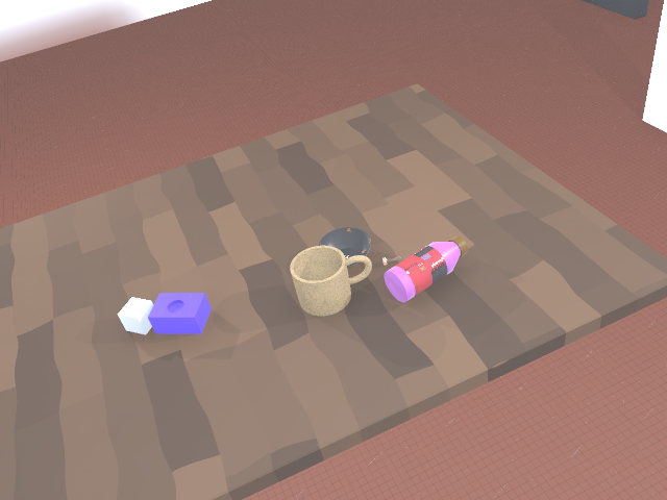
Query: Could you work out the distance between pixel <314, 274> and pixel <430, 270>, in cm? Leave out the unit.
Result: 18.0
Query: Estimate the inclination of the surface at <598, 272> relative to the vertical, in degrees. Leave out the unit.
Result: 90
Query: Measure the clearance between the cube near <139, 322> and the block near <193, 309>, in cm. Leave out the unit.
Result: 0.6
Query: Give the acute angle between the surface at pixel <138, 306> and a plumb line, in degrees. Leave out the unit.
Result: 89
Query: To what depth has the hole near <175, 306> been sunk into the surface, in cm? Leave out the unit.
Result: 0.6
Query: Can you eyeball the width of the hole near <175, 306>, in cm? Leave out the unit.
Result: 2.5
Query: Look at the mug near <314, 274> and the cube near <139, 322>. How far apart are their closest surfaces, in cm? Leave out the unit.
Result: 21.9
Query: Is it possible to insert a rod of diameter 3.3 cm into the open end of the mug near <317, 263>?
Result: yes
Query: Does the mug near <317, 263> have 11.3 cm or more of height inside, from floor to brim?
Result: no
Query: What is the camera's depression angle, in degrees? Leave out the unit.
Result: 39
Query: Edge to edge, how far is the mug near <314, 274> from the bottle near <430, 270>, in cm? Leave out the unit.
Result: 2.5
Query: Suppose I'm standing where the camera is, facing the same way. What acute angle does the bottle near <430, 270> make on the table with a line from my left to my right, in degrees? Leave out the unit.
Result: 36
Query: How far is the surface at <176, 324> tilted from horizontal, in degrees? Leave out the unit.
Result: 90
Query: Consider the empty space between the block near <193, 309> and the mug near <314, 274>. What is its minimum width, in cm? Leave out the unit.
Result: 13.7
